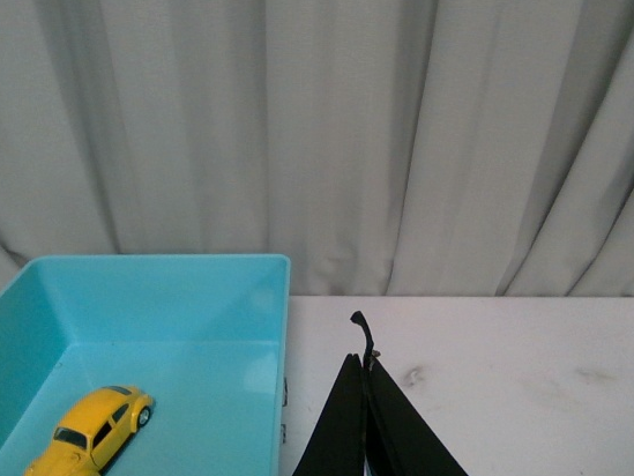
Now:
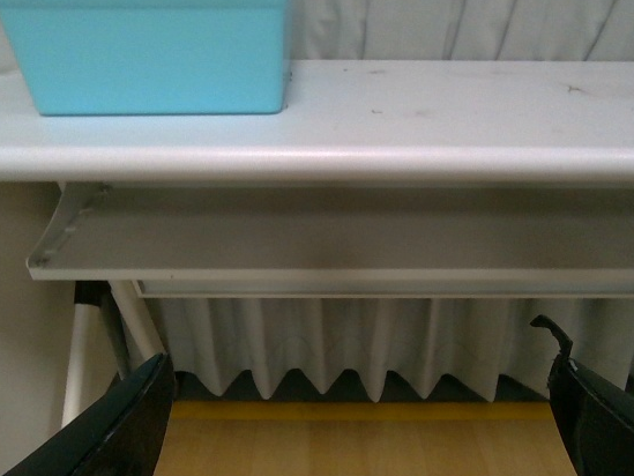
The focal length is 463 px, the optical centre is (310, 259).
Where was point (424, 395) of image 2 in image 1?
hidden
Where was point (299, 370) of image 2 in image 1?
hidden
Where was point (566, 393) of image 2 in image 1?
on the gripper
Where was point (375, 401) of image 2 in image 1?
hidden
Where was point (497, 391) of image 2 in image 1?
hidden
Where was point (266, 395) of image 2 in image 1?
hidden
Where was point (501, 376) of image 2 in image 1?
hidden
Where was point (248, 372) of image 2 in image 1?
hidden
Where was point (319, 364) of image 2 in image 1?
hidden
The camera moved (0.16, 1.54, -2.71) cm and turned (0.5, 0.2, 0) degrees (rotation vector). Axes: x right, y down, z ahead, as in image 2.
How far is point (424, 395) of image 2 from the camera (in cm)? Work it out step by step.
In image 1: hidden, so can't triangulate
Estimated depth ≈ 92.8 cm
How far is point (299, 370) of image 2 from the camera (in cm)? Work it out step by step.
In image 1: hidden, so can't triangulate
Estimated depth ≈ 96.9 cm
